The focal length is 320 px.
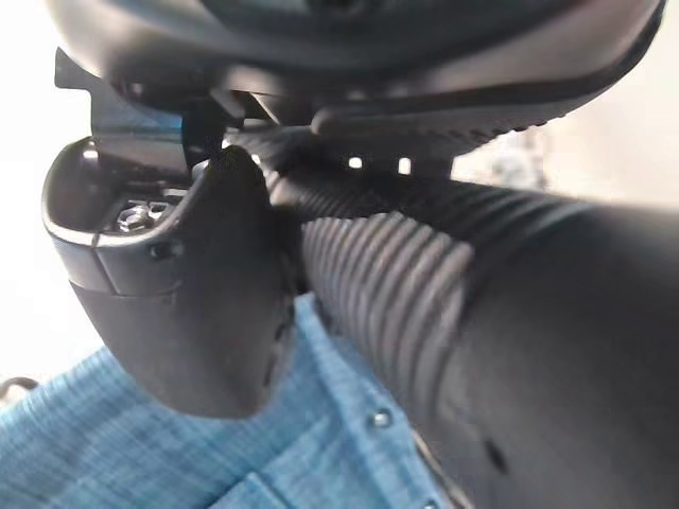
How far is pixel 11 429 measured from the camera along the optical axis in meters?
0.116

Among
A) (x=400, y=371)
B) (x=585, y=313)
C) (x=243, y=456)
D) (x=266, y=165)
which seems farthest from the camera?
(x=243, y=456)

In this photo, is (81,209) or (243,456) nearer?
(81,209)

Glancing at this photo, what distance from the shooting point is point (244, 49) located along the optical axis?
4.8 centimetres

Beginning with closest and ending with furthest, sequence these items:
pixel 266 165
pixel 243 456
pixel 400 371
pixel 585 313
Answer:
pixel 585 313
pixel 400 371
pixel 266 165
pixel 243 456

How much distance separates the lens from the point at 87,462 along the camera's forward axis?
0.122 meters

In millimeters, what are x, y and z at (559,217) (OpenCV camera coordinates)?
(32, -7, 46)

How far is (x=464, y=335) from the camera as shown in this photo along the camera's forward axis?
0.166 feet

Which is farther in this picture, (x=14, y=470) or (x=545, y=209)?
(x=14, y=470)

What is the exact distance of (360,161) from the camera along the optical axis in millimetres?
81

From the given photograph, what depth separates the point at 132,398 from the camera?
13.0 centimetres

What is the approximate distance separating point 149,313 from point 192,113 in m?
0.043

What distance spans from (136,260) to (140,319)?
1.9 centimetres

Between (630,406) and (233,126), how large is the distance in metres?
0.081

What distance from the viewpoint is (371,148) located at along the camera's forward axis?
0.074 meters

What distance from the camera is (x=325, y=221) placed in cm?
7.6

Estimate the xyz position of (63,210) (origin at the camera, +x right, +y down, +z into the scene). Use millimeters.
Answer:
(-55, -11, 64)

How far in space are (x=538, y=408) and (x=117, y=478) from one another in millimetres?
156

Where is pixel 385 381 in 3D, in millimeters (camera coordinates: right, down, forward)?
(10, 25, 68)

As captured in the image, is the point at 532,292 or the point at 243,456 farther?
the point at 243,456

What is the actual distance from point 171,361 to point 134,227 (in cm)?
3.6

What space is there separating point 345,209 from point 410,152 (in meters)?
0.020

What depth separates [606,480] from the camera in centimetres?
3.6
